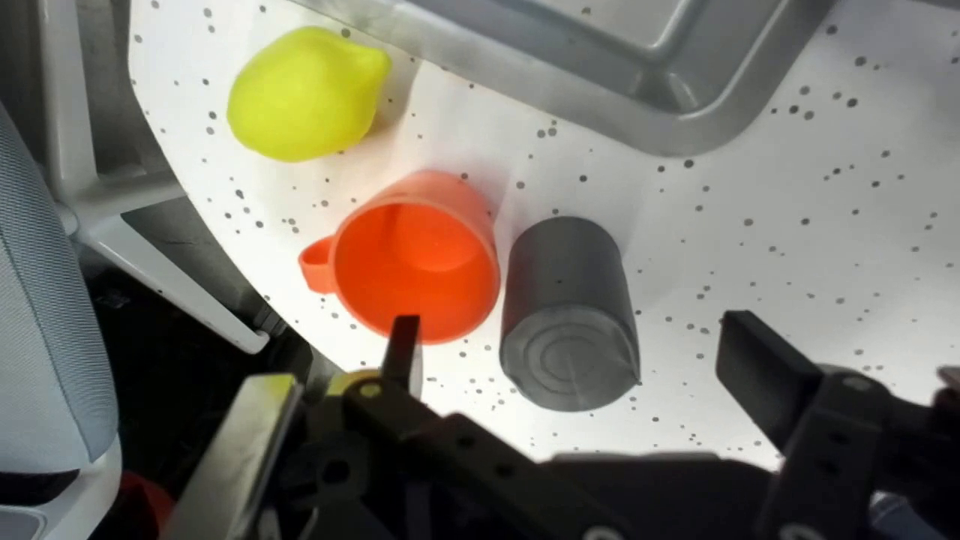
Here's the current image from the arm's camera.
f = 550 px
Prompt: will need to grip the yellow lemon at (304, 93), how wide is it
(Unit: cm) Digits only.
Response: 4.2

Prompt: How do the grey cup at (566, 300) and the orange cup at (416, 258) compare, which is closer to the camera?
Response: grey cup

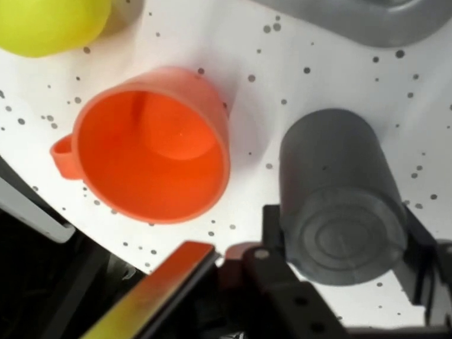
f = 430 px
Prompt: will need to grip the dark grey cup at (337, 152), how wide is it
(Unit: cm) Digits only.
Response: 3.9

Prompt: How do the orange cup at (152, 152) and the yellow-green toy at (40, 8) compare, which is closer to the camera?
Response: yellow-green toy

